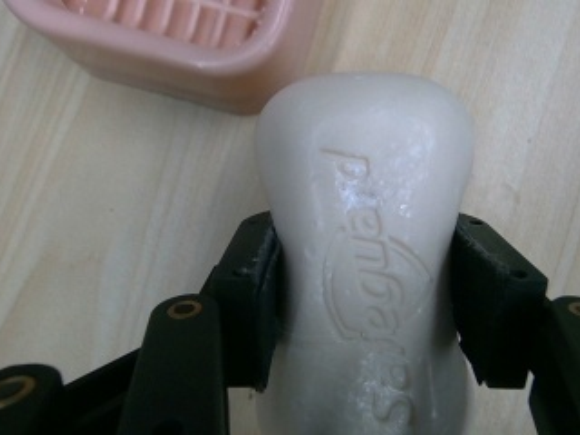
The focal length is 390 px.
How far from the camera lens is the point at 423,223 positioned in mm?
75

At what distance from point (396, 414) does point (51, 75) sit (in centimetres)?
15.6

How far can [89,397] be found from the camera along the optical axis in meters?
0.065

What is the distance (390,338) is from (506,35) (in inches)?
4.82

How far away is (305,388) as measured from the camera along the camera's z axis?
73 mm

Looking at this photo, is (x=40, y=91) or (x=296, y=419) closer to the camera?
(x=296, y=419)

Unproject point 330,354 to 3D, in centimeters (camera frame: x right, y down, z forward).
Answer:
(0.8, 2.5, 7.2)

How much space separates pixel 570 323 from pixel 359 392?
37mm

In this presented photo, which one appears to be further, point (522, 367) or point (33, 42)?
point (33, 42)

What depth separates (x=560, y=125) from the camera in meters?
0.131

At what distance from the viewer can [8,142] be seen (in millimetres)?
148

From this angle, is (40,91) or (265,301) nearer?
(265,301)

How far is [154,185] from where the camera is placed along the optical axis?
143 mm

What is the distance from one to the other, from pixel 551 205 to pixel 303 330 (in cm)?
10.9

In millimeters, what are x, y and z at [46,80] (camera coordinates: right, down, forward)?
(-86, -49, 148)

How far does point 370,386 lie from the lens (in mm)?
70

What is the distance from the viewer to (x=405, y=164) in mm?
75

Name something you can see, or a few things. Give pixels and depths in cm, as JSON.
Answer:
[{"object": "white soap bar", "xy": [367, 227], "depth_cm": 7.4}]
